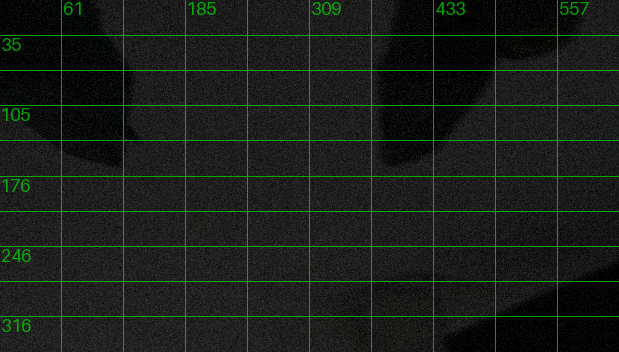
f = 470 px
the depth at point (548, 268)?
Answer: Approximately 0.379 m
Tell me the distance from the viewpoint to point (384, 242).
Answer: Approximately 0.314 m
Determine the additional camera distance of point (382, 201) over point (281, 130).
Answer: Approximately 0.058 m
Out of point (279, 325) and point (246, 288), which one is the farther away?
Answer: Point (279, 325)
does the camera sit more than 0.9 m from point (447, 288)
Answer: No
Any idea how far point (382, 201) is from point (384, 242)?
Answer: Approximately 0.050 m
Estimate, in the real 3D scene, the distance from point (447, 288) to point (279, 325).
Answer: Approximately 0.145 m
